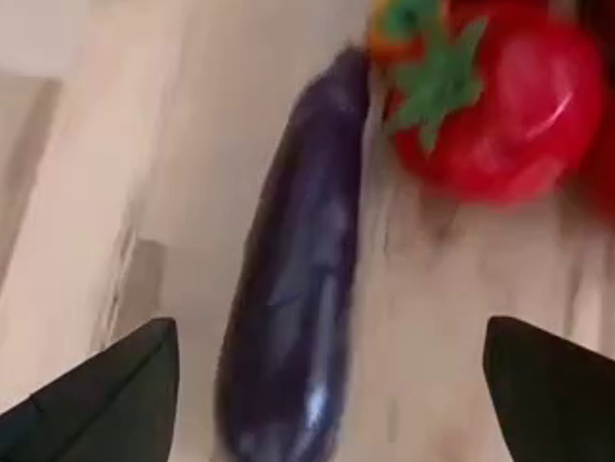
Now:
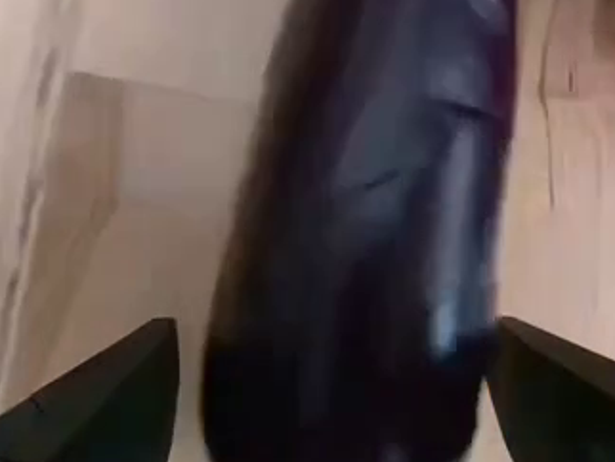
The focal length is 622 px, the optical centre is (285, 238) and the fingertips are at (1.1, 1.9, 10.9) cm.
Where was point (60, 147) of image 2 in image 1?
[130, 278]
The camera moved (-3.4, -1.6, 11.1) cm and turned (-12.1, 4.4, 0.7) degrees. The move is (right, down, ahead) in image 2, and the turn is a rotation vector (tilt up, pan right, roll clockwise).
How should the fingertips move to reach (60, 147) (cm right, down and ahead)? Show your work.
Match in image 1: (130, 278)
Lens distortion: small, but the shift is too small to rely on once the turn is undone
Estimated depth ~ 11.9 cm
Right of the camera = (x - centre x) * depth / focal length = (60 - 285) * 11.9 / 622 = -4.3 cm
Down from the camera = (y - centre y) * depth / focal length = (147 - 238) * 11.9 / 622 = -1.7 cm
From the fingertips = (right, down, depth) - fingertips = (-4.3, -1.7, 11.9) - (1.1, 1.9, 10.9) = (-5.4, -3.6, 1.0) cm
Would closing now pinch that exact spot? no
